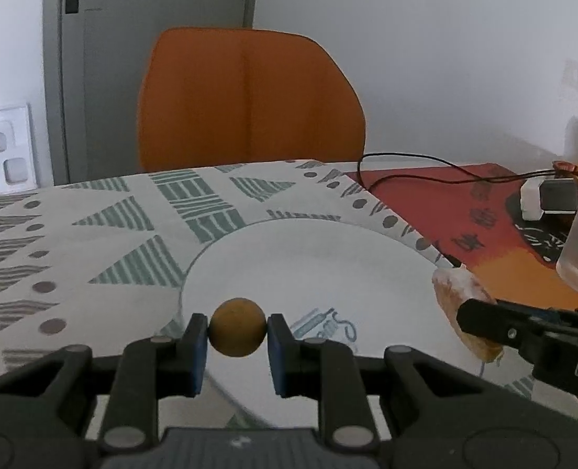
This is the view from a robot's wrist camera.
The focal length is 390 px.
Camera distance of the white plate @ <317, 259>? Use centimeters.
Approximately 32.2 cm.
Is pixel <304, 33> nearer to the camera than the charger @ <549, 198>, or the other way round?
Looks like the charger @ <549, 198>.
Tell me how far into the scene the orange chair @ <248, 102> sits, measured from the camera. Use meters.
About 0.740 m from the camera.
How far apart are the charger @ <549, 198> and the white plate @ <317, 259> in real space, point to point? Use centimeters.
Around 44.3 cm, point to point.
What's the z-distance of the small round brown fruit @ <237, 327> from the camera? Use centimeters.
Looks like 13.8 cm.
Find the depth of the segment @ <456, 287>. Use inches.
Depth: 8.6 in.
